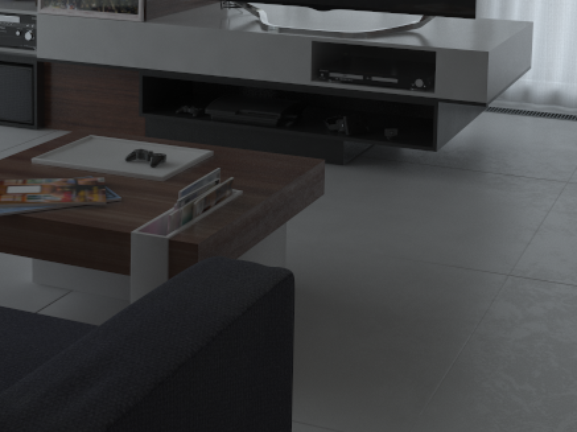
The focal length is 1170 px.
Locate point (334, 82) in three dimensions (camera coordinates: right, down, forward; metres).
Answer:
(0.18, -0.50, 4.43)

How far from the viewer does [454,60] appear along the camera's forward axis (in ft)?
13.8

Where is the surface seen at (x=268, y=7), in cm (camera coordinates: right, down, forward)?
(-9, -93, 519)

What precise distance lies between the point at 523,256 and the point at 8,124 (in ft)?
7.99

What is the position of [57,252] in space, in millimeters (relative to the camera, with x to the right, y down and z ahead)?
(-534, 83, 2742)

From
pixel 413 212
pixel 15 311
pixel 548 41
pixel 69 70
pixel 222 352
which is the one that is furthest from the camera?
pixel 548 41

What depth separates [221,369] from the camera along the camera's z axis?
5.79ft

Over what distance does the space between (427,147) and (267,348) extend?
2.51 metres

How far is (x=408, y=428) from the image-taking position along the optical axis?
2.57 meters

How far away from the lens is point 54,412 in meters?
1.48

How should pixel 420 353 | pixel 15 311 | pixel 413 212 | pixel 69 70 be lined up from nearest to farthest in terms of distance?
pixel 15 311 → pixel 420 353 → pixel 413 212 → pixel 69 70

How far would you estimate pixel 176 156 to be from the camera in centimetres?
327

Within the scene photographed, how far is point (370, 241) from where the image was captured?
371cm

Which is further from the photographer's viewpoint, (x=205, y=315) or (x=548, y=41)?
(x=548, y=41)

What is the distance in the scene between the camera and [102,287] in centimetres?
321

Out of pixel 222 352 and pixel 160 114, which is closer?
pixel 222 352

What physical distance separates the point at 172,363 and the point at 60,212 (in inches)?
48.4

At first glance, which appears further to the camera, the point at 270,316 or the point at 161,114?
the point at 161,114

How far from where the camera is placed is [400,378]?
2.79 meters

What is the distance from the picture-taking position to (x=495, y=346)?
2976 mm

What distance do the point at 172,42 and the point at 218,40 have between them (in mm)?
206

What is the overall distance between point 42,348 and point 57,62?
2.92m

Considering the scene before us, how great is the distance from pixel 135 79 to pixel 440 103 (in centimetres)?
130
